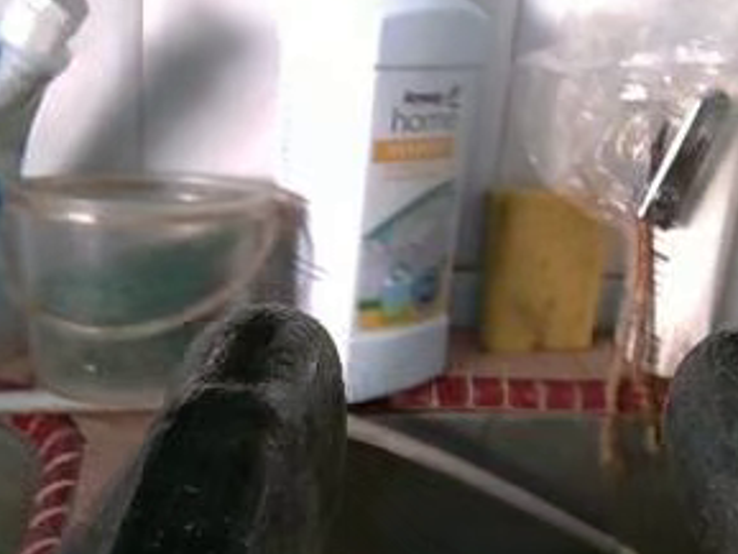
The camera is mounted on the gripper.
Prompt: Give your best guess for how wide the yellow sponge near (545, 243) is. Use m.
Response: I'd put it at 0.064 metres.

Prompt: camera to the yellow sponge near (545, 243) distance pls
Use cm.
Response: 56.1 centimetres or so.

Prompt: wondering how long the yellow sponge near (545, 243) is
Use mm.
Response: About 90 millimetres.

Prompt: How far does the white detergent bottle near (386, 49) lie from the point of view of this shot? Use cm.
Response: The camera is 44.2 centimetres from the white detergent bottle near (386, 49).

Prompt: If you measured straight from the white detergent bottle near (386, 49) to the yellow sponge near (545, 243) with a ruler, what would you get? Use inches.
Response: About 6.5 inches apart.

